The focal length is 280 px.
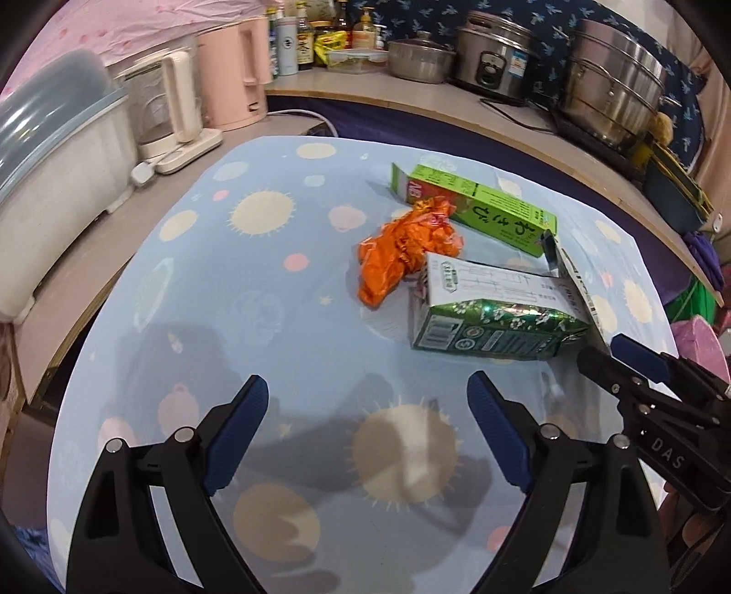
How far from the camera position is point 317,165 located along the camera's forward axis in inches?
11.93

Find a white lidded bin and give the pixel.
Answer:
[50,183]

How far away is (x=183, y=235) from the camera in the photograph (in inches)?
8.91

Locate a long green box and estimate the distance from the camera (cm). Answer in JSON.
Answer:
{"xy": [480, 206], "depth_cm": 22.9}

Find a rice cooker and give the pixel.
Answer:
[494, 55]

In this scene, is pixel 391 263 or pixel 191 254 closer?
pixel 391 263

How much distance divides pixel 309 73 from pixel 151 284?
0.744 m

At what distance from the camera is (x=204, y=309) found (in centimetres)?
18.4

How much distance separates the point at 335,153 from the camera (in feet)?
1.067

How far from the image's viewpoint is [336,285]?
205 millimetres

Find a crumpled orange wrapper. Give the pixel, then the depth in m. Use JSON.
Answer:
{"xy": [402, 251], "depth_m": 0.198}

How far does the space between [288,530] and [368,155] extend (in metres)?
0.379

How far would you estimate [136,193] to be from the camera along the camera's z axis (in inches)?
12.80

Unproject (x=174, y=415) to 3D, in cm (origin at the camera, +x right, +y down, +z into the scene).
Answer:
(-12.2, 7.6, 13.7)

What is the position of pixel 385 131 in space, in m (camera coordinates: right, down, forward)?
(0.042, -0.347, 0.518)

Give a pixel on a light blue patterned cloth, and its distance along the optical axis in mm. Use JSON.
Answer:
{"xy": [274, 283], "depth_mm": 202}

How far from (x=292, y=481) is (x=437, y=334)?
119 mm

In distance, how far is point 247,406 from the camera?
0.299 feet

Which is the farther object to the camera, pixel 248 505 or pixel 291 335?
pixel 291 335

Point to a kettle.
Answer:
(169,119)

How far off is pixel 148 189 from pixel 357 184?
0.352 m

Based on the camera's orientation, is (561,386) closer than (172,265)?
Yes

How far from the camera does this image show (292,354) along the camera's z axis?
0.559 feet
